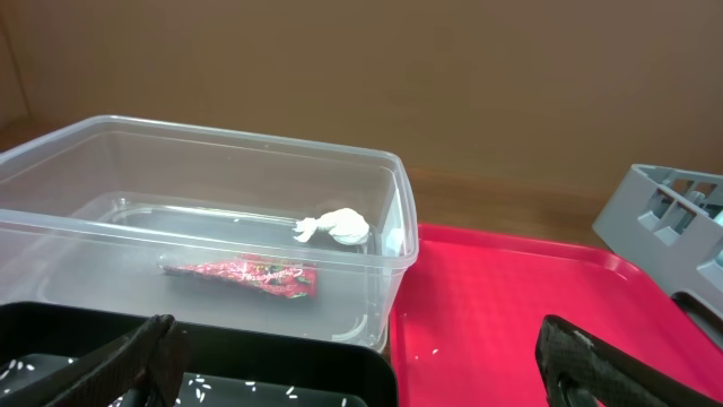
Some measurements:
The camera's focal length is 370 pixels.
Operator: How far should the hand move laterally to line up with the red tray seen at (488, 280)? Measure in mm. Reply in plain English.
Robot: About 135 mm right, I think.
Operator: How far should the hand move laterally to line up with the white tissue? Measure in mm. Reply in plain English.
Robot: About 20 mm left, I think.
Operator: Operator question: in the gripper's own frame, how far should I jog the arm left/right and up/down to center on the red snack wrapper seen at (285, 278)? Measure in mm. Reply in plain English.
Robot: The gripper should go 70 mm left and 135 mm down.
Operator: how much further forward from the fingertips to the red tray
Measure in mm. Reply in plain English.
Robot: Around 244 mm to go.
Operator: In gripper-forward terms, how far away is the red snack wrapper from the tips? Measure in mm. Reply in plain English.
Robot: 199 mm along the approach axis.
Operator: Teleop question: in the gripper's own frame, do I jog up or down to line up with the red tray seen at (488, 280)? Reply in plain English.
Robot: For pointing at the red tray seen at (488, 280), the required vertical shift in the tool frame is down.
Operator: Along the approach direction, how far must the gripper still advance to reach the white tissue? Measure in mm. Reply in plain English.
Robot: 270 mm or so.
